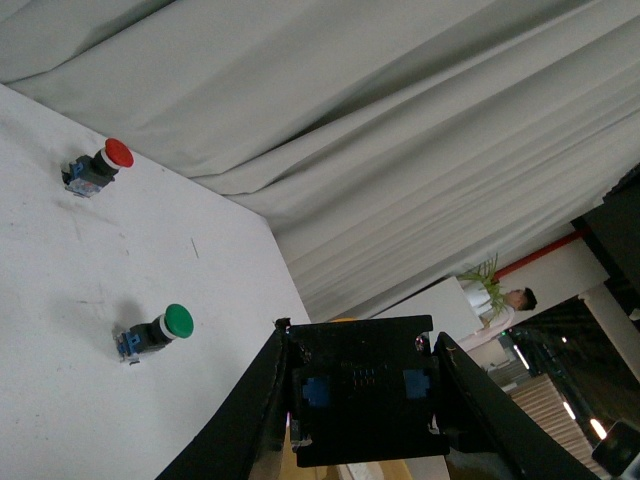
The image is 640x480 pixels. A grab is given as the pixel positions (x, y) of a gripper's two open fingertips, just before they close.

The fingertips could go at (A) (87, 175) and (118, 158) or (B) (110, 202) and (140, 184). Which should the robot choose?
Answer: A

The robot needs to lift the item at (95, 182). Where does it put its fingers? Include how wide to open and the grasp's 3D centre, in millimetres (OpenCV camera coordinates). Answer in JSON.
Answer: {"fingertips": [[80, 153], [122, 175]], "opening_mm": 58, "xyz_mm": [-257, -95, 467]}

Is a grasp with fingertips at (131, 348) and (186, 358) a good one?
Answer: No

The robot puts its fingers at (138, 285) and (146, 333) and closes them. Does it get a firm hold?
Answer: No

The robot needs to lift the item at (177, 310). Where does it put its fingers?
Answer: [[145, 307], [172, 357]]

